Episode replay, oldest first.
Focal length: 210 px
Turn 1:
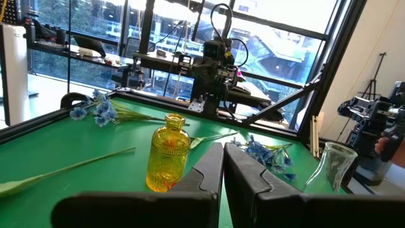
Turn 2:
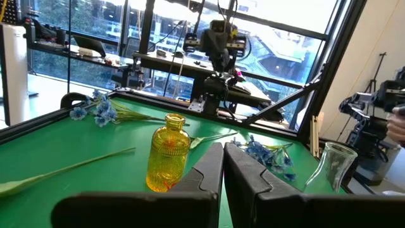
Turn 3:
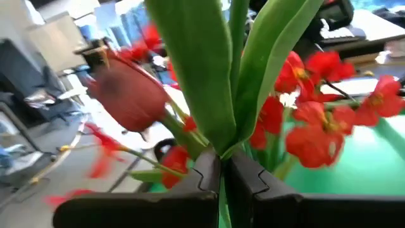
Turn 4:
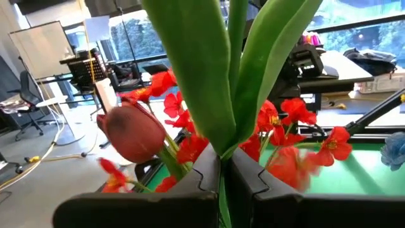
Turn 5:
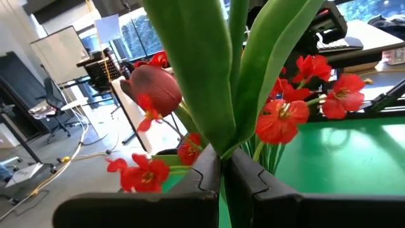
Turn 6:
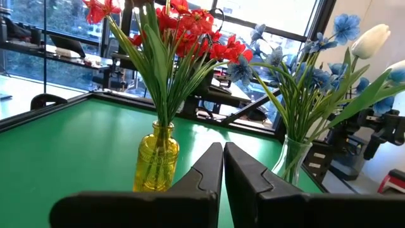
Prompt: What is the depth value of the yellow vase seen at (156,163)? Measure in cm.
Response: Maybe 32.6 centimeters.

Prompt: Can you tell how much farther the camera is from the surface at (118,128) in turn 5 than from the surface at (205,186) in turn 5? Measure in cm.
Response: Around 364.1 centimeters, I think.

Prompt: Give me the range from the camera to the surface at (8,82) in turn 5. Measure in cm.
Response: Looks like 363.8 centimeters.

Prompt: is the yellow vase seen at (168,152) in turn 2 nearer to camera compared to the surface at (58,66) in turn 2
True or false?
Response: true

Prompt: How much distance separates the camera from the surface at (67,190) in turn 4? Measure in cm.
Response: Its depth is about 216.3 centimeters.

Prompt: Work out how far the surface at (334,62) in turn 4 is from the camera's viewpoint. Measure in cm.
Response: The surface at (334,62) in turn 4 sits about 103.6 centimeters away.

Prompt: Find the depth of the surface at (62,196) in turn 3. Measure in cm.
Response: The camera is 215.4 centimeters from the surface at (62,196) in turn 3.

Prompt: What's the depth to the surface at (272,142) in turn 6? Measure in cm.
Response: Looks like 78.3 centimeters.

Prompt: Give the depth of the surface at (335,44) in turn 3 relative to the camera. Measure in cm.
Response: I'd say 74.9 centimeters.

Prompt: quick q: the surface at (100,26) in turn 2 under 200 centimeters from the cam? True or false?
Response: false

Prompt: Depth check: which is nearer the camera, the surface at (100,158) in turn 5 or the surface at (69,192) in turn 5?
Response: It looks like the surface at (69,192) in turn 5 is nearer.

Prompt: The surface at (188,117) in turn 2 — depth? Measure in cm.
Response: Its depth is about 75.9 centimeters.

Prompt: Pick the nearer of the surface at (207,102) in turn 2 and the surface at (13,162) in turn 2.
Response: The surface at (13,162) in turn 2 is closer to the camera.

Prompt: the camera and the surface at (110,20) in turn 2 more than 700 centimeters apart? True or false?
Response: false

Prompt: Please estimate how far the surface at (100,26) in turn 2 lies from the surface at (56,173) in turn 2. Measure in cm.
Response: They're about 358.6 centimeters apart.

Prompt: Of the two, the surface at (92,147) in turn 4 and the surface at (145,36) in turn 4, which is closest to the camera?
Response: Pretty sure it's the surface at (92,147) in turn 4.

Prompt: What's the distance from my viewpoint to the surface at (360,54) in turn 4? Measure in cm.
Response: 274.1 centimeters.

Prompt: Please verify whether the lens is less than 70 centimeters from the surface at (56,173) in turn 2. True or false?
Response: true

